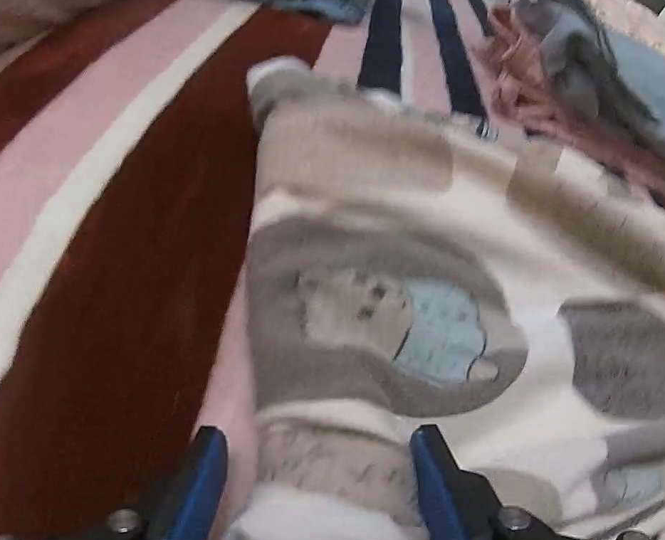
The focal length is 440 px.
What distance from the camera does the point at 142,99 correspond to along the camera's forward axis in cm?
22.4

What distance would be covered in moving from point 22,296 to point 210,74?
185mm

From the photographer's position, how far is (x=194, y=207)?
0.588 ft

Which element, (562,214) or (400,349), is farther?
(562,214)

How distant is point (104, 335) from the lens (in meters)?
0.134

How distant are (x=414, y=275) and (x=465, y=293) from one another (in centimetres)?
2.1

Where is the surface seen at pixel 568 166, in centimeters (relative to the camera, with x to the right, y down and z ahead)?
(14.2, -6.6, 23.2)

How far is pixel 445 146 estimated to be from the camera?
0.190m

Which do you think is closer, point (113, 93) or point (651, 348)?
point (651, 348)

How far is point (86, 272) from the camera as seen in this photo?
0.485ft

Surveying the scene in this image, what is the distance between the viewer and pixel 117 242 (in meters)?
0.159

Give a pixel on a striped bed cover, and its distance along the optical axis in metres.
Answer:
(1, 271), 0.138 metres

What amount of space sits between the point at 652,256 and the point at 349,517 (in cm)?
19.9

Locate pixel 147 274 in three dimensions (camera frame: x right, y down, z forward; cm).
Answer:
(-6.9, 0.0, 15.4)

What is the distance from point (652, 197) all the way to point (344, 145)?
31.3cm

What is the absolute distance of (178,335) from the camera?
141mm

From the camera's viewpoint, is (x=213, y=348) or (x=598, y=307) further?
(x=598, y=307)

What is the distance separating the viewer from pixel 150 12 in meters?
0.311
